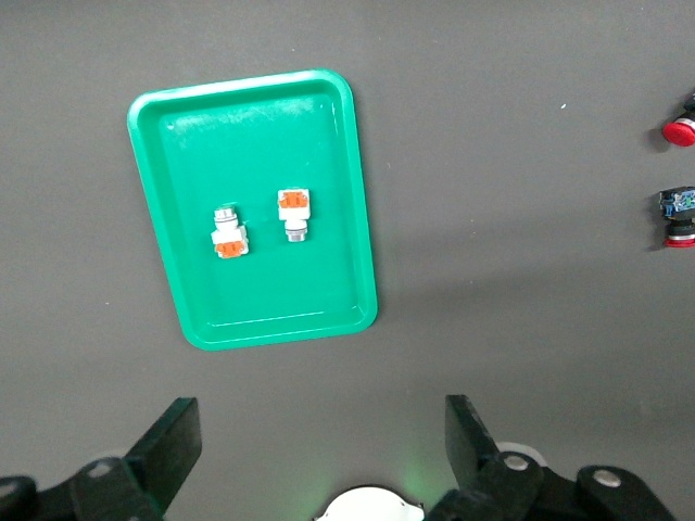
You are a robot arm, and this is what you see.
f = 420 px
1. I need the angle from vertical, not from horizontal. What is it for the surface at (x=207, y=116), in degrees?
87
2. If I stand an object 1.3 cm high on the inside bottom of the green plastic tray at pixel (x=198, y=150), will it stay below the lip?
Yes.
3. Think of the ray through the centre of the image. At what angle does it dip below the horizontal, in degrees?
74
